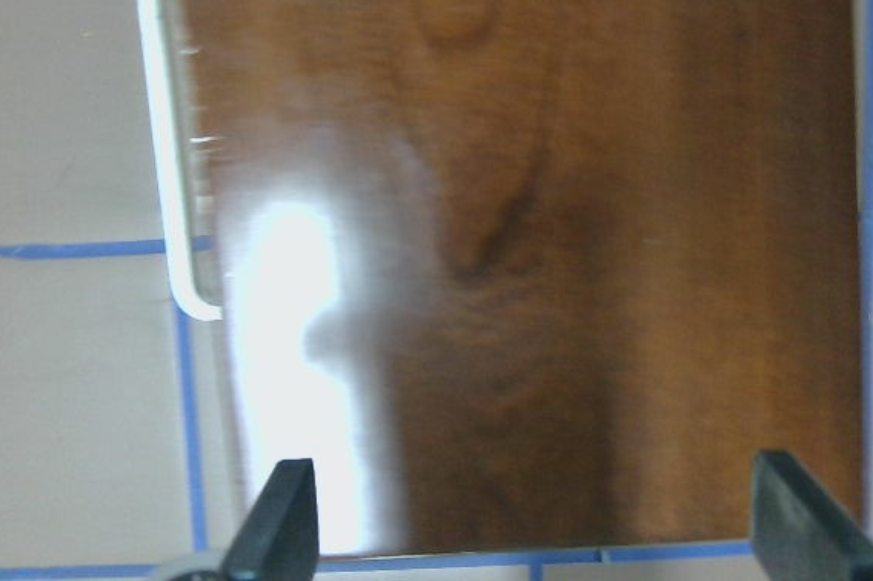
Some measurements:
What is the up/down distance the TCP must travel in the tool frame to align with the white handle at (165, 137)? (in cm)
7.4 centimeters up
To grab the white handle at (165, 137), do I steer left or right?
left
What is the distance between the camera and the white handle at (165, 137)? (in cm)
roughly 33.2 centimeters
